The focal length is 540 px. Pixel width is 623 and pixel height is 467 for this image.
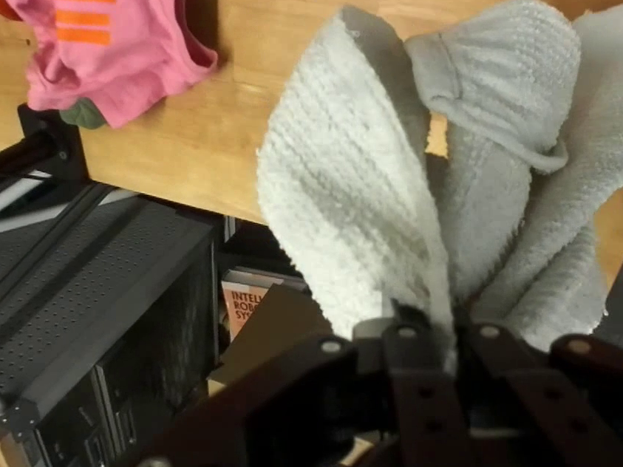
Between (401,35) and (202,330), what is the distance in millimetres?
1540

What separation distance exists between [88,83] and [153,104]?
0.281 feet

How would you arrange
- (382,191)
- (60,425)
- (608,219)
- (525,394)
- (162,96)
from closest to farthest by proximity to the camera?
1. (525,394)
2. (382,191)
3. (608,219)
4. (162,96)
5. (60,425)

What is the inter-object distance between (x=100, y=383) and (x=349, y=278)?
4.051 feet

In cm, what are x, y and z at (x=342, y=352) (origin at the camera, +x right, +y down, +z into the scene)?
(0.7, 2.6, 11.8)

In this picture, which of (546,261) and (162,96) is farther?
(162,96)

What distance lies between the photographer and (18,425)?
3.344ft

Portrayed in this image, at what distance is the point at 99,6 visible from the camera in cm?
41.5

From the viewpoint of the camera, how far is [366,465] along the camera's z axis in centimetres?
8.9

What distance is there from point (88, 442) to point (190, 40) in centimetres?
110.2

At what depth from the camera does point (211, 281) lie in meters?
1.770

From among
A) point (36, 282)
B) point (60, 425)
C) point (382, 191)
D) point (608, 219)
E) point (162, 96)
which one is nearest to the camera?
point (382, 191)

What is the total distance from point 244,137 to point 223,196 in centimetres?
7.9

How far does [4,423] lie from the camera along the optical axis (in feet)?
3.326

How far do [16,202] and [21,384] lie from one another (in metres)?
0.598

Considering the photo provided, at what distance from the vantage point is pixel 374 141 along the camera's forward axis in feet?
0.503

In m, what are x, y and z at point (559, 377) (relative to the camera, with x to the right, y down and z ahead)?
(0.047, 0.027, 0.102)

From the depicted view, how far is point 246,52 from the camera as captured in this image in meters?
0.482

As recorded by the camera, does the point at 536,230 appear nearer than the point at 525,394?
No

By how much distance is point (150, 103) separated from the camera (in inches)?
20.54

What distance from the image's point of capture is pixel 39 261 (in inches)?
48.25

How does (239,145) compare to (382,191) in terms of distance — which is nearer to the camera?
(382,191)

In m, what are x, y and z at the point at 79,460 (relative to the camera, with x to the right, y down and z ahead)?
(-0.522, 0.512, 1.226)
